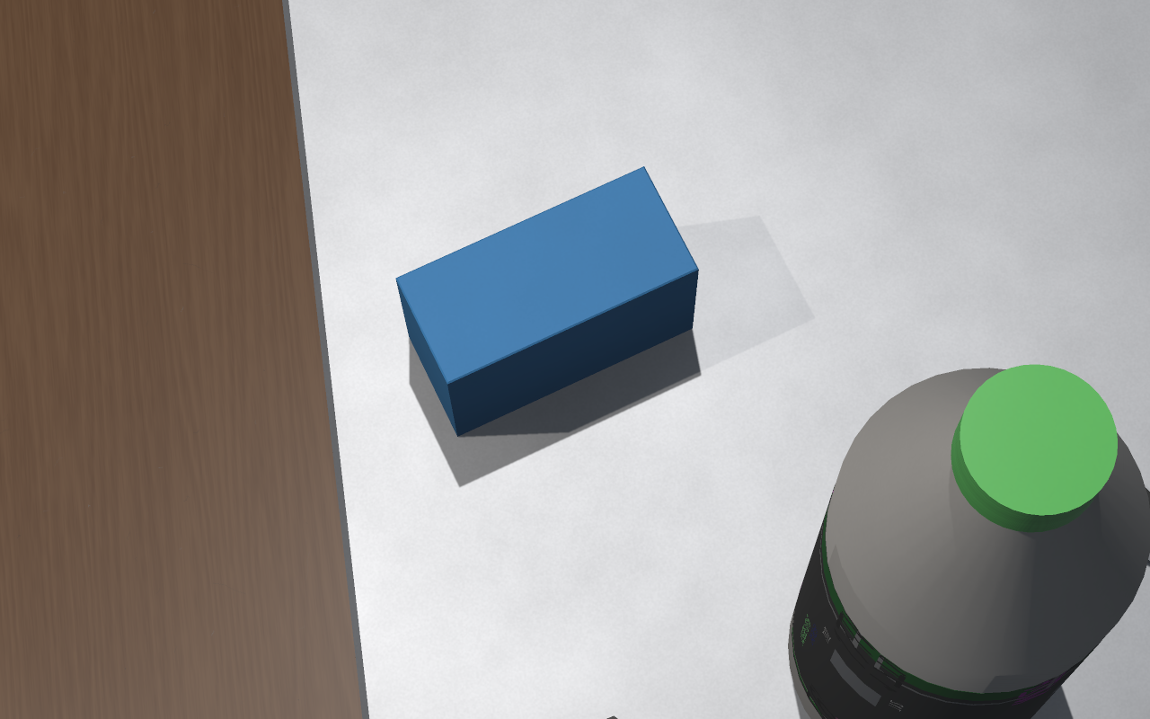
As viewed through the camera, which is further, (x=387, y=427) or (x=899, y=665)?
(x=387, y=427)

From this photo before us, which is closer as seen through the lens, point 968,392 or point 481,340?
point 968,392

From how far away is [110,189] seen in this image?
4.496 feet

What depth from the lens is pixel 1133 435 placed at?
68.1 centimetres

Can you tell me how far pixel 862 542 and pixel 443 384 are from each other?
161 millimetres

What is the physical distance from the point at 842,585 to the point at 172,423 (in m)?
0.834

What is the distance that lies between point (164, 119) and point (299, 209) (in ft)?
0.307

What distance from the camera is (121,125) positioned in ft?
4.535

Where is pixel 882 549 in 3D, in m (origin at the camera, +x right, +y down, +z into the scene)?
(0.064, 0.039, 0.518)

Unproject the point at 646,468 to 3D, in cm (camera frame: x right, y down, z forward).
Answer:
(1.9, 3.0, 68.0)

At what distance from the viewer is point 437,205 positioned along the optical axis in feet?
2.311

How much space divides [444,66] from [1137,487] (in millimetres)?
269

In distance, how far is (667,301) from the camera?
2.164 feet

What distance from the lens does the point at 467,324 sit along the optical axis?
0.642m

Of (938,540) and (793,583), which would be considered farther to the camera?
(793,583)

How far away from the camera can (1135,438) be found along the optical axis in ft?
2.234

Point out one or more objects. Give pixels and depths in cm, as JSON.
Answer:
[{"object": "block", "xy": [550, 300], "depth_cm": 64.4}]

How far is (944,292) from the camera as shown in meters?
0.695
